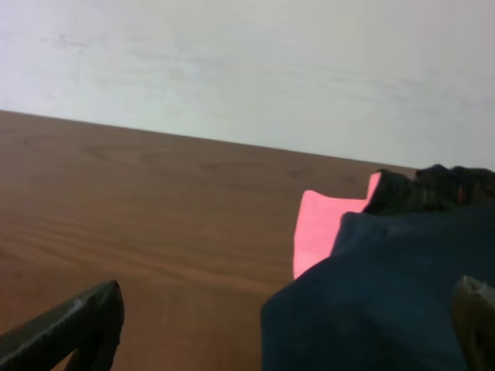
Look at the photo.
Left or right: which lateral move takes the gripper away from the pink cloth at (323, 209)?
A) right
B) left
B)
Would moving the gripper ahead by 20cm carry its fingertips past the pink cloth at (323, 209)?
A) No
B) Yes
A)
